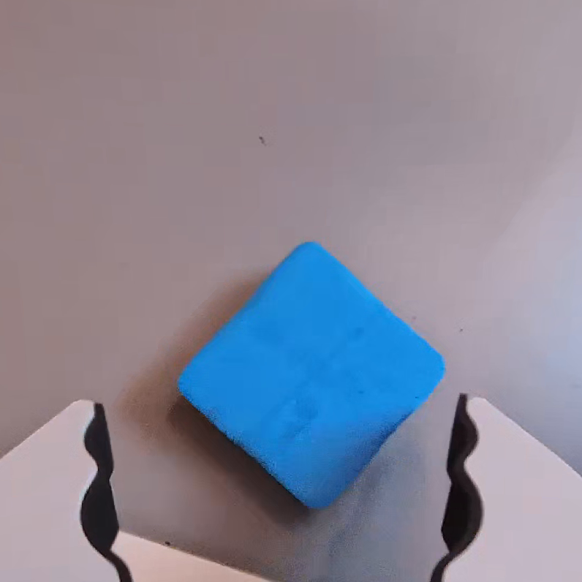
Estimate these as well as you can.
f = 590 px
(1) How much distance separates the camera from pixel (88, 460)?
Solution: about 9.8 cm
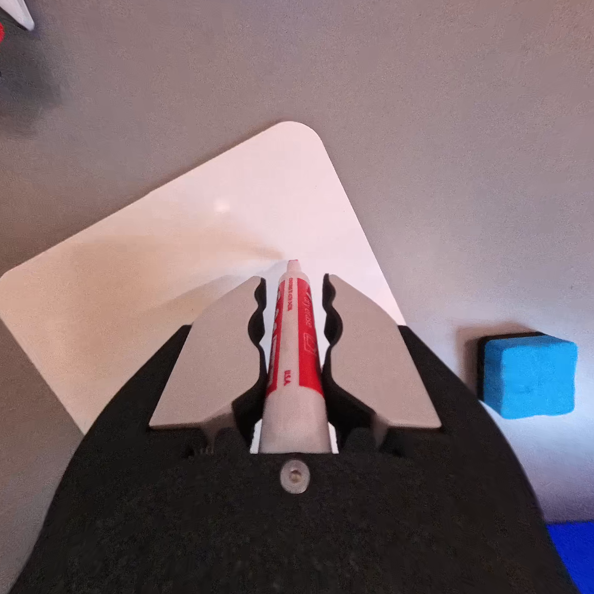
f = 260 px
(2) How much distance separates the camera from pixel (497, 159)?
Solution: about 16.6 cm
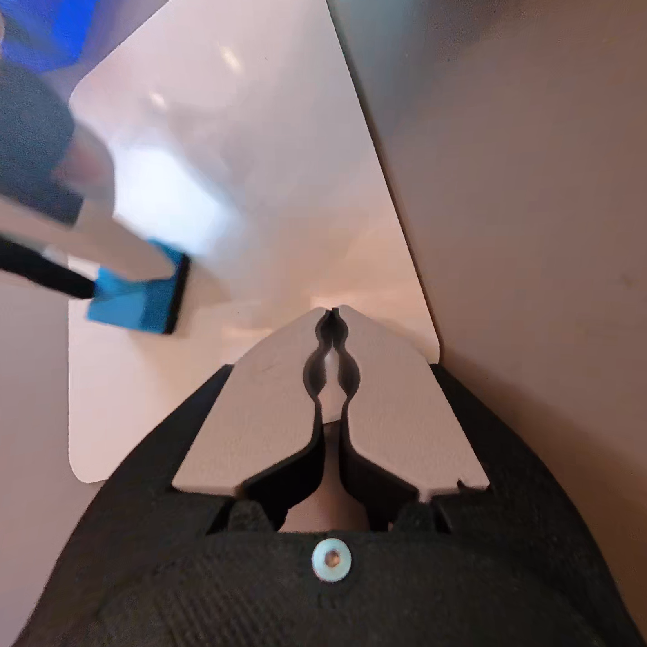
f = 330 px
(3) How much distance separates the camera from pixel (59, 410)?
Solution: about 22.4 cm
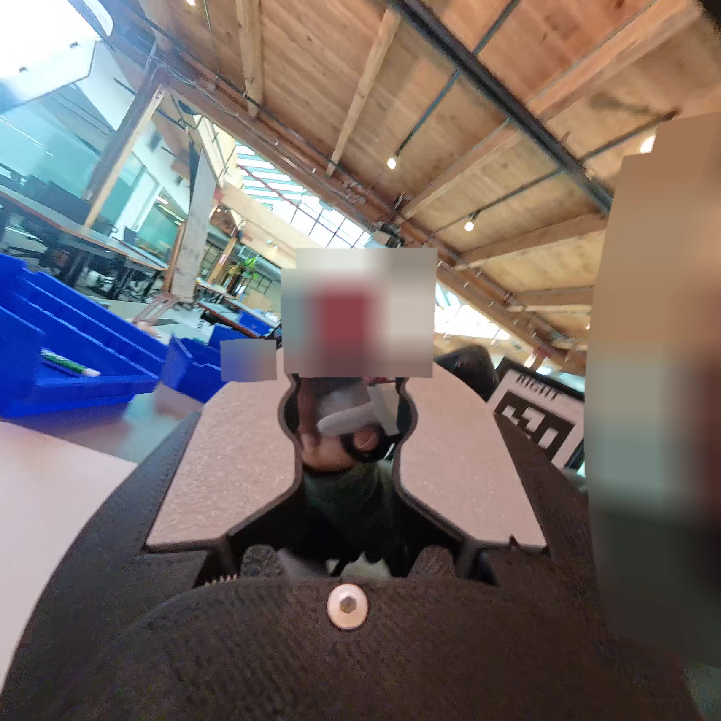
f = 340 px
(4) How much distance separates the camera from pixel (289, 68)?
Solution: about 386.4 cm
